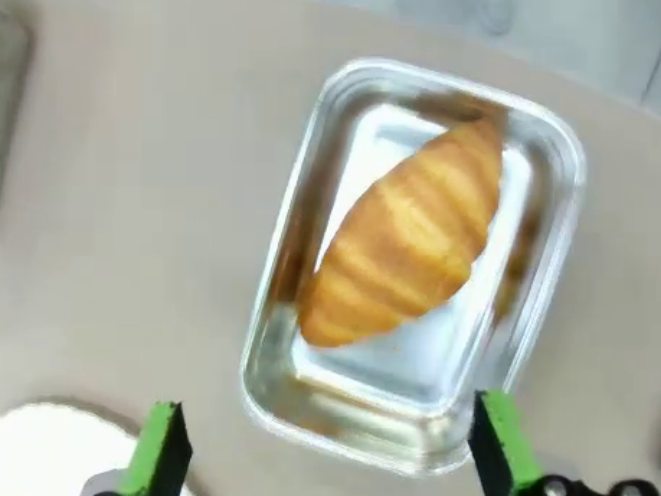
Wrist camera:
Camera-to-spot at (468,315) range?
[A] 28.3 cm
[B] 59.0 cm
[A]
What is the distance between the camera and the spot at (320,482)?
[A] 123.0 cm
[B] 61.5 cm
[C] 30.8 cm
[C]
What distance is the spot at (291,238) from the camera at?
[A] 25.0 cm
[B] 39.8 cm
[A]
